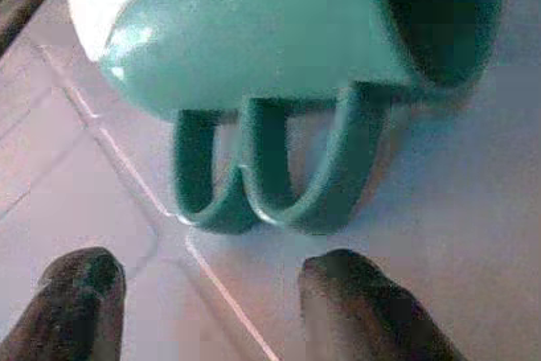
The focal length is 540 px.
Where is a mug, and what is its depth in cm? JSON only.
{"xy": [209, 31], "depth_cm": 11.4}
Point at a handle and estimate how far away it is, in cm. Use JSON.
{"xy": [228, 213], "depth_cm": 13.3}
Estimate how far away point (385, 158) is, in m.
0.123
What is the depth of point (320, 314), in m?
0.099
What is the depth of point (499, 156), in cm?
10.4
